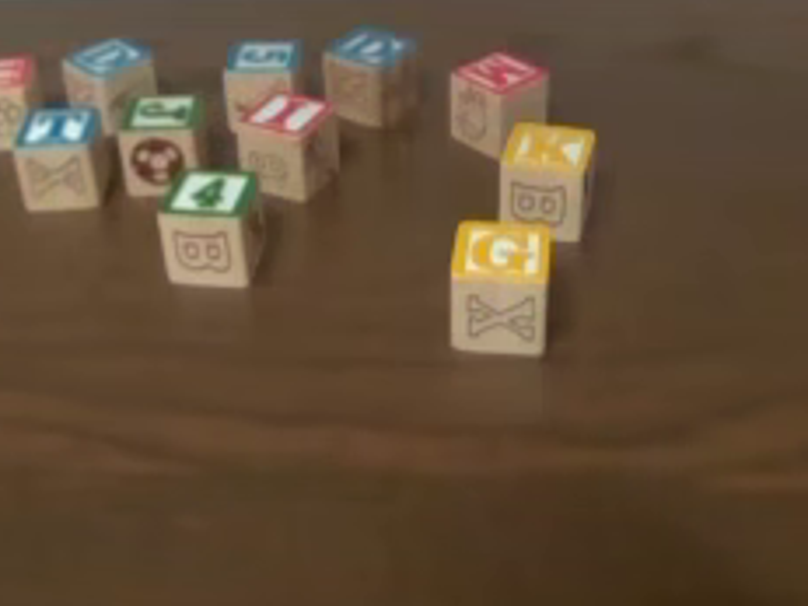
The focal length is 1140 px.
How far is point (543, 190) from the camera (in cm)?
40.5
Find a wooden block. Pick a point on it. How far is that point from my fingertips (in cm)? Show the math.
Where the fingertips would meet: pixel (326, 577), depth: about 9.5 cm
Wooden block: pixel (498, 271), depth: about 35.0 cm
Ahead = object depth - fingertip depth = 35.0 - 9.5 = 25.5 cm
Right of the fingertips: about 5.2 cm
Down from the fingertips: about -0.1 cm
Total distance = sqrt(ahead^2 + right^2 + down^2) = sqrt(25.5^2 + 5.2^2 + (-0.1)^2) = 26.0 cm
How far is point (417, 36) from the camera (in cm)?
56.9
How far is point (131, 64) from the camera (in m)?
0.491
